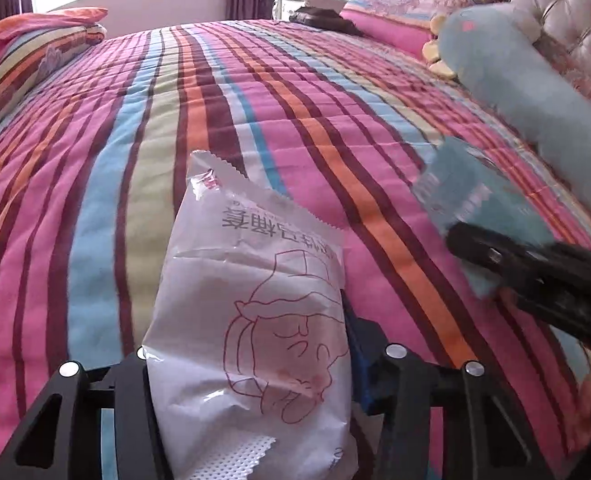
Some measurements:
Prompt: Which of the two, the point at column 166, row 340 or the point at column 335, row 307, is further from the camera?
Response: Of the point at column 166, row 340 and the point at column 335, row 307, the one sitting further away is the point at column 335, row 307.

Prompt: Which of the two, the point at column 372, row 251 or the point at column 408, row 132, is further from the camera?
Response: Of the point at column 372, row 251 and the point at column 408, row 132, the one sitting further away is the point at column 408, row 132.

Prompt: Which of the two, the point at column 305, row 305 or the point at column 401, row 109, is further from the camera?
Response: Of the point at column 305, row 305 and the point at column 401, row 109, the one sitting further away is the point at column 401, row 109.

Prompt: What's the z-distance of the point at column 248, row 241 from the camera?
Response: Measured from the camera, the point at column 248, row 241 is 0.093 m away.

